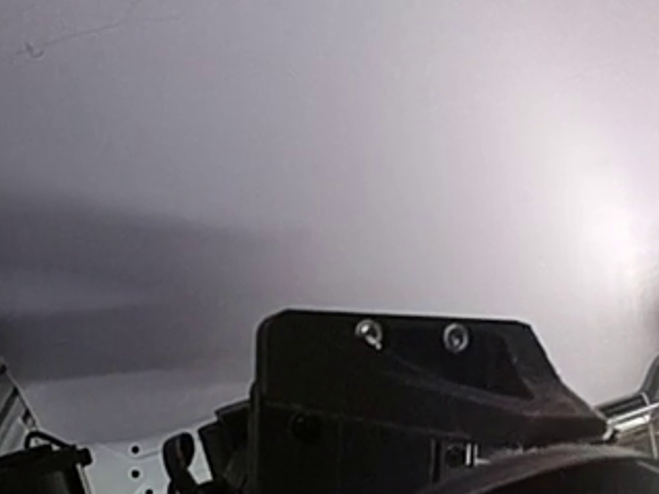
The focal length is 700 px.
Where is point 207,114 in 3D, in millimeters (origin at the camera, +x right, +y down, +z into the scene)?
(-111, -123, 634)

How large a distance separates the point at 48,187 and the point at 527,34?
0.48m

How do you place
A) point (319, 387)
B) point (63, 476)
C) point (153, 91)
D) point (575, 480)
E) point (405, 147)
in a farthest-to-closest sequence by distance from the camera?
point (405, 147) → point (153, 91) → point (63, 476) → point (319, 387) → point (575, 480)

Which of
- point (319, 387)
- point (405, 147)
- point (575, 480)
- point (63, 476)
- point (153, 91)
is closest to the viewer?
point (575, 480)

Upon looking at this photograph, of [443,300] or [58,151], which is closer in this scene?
[58,151]

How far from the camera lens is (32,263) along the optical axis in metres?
0.66

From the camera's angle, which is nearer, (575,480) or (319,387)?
(575,480)

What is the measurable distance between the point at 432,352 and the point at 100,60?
0.54 m

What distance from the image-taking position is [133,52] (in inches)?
23.91

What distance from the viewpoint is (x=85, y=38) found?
0.60 metres

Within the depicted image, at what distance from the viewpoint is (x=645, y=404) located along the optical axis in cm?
76.3

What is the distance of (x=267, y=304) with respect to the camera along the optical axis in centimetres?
70.2

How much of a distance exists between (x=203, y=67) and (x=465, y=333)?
0.52 metres

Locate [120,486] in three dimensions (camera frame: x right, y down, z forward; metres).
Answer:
(-0.155, 0.177, 0.481)

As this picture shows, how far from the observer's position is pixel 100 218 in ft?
2.15

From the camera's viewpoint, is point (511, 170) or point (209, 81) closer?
point (209, 81)

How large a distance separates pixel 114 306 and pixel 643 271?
571 mm

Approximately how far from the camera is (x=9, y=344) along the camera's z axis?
0.69 m

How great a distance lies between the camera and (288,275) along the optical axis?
0.69m

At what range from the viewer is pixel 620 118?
67.1cm

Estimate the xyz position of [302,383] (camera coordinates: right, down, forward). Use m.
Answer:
(-0.006, 0.029, 0.146)

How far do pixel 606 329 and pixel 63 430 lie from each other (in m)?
0.63

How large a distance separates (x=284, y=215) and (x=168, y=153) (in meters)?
0.13
